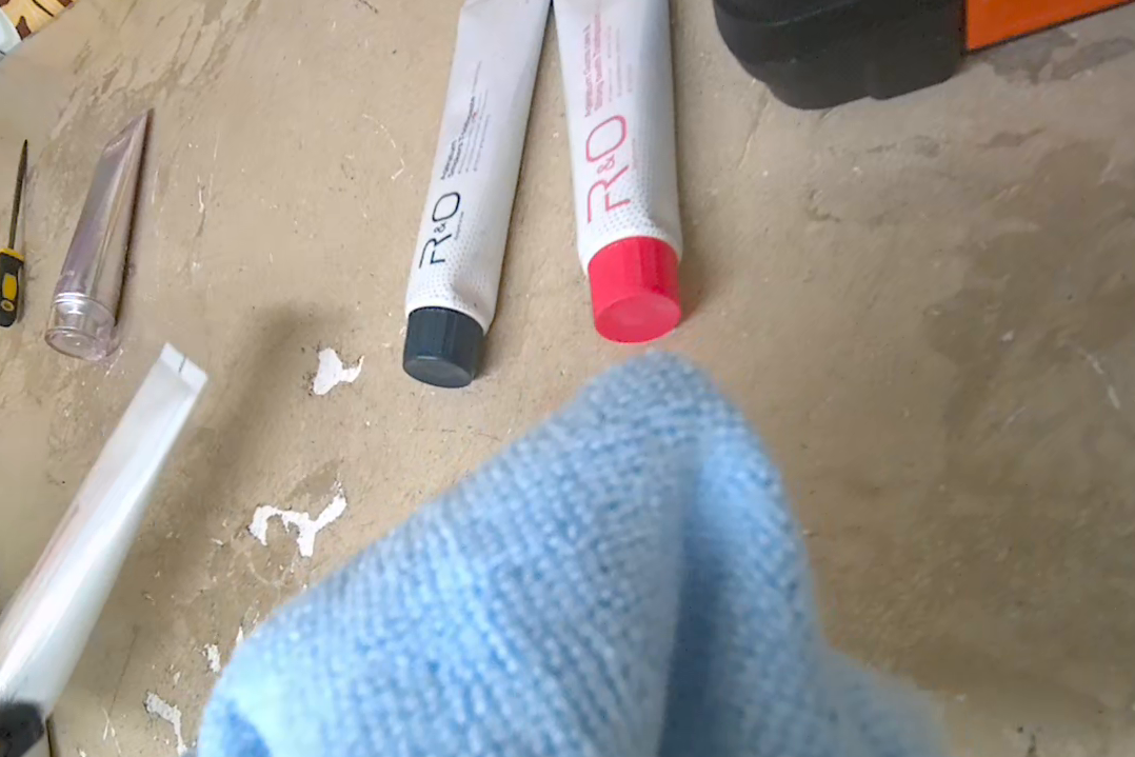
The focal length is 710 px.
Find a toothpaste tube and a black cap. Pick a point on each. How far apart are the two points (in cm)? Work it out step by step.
Toothpaste tube: at (614, 59), depth ≈ 23.9 cm
Black cap: at (445, 339), depth ≈ 25.1 cm
Gap across the image ≈ 10.4 cm
Depth gap = 25.1 - 23.9 = 1.2 cm
Straight-line distance = √(gap across the image² + depth gap²) = √(10.4² + 1.2²) = 10.5 cm
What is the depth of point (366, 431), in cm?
30.4
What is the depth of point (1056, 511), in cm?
16.9
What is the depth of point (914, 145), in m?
0.202
